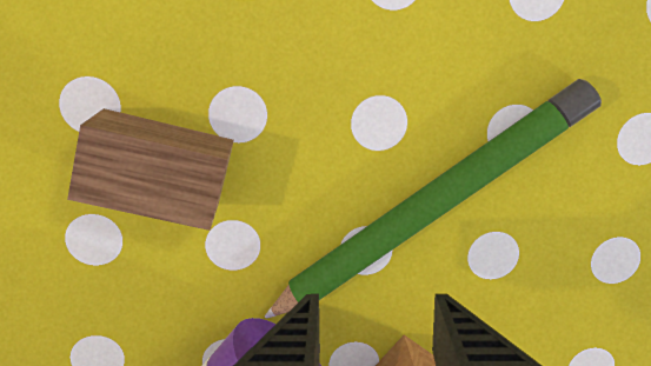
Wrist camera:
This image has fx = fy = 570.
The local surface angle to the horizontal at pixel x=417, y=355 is 90 deg.
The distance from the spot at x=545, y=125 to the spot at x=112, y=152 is 13.8 cm.
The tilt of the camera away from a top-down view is 21 deg.
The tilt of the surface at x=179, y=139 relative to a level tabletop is 90 deg.
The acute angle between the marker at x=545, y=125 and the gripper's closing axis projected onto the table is 36 deg.
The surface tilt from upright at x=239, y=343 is 0 deg.
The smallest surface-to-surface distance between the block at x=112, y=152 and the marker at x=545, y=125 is 3.7 cm.
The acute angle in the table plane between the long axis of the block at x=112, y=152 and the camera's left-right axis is 15 deg.
